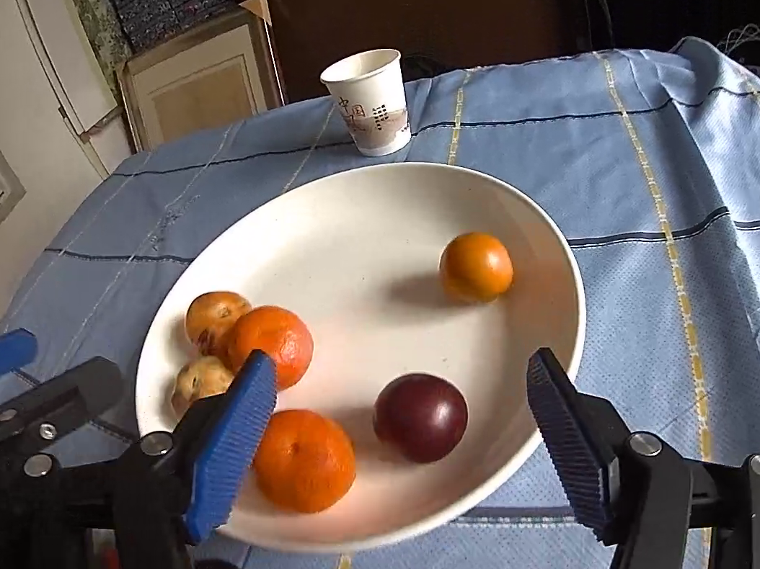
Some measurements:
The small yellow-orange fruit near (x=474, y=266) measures 3.8cm across.
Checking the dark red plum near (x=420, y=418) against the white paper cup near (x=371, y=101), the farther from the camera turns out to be the white paper cup.
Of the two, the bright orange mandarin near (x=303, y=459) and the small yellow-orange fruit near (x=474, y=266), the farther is the small yellow-orange fruit.
